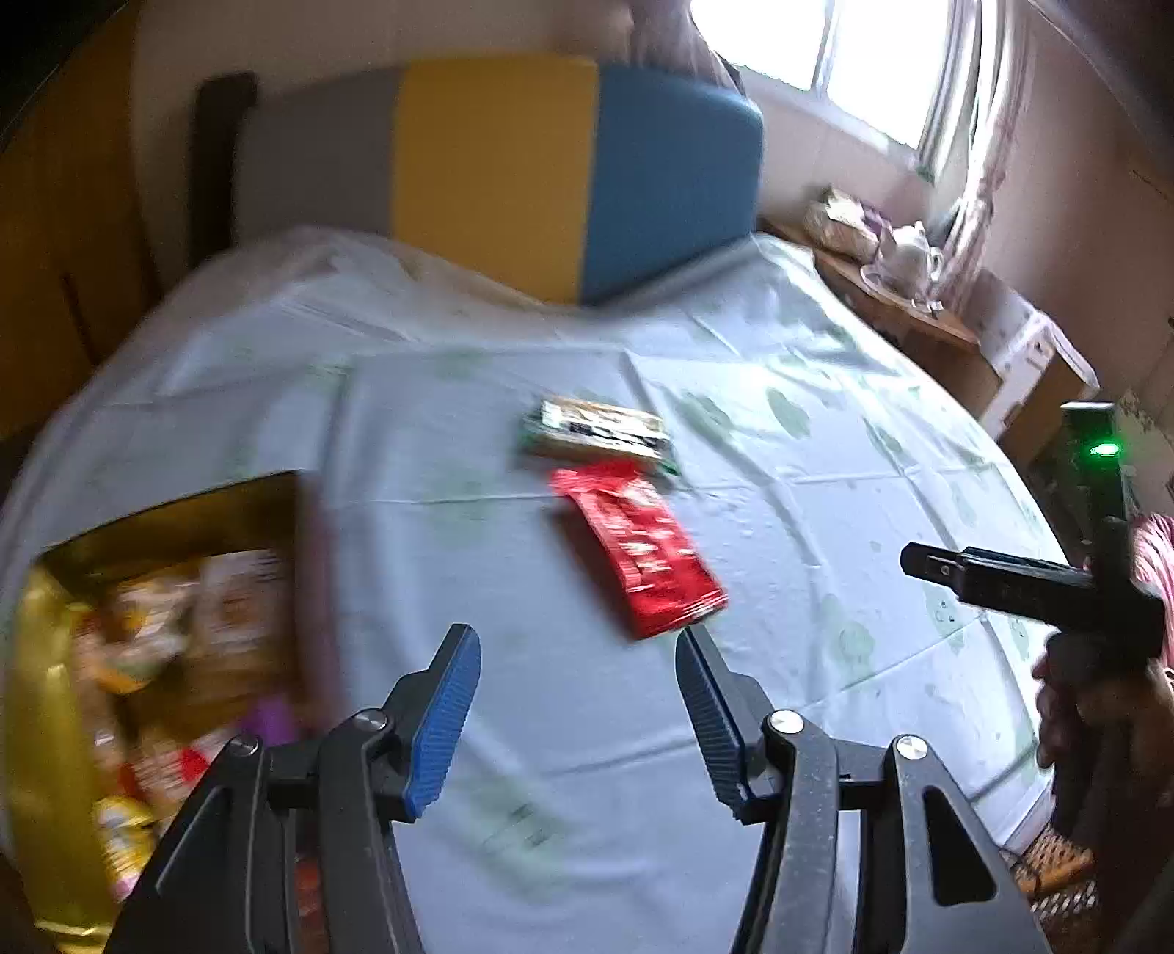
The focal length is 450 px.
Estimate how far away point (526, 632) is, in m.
0.230
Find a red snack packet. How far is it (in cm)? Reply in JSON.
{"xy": [637, 549], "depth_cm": 25.8}
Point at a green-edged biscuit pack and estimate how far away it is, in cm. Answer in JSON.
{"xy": [599, 430], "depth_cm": 31.2}
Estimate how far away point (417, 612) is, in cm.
22.5
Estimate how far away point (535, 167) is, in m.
0.654
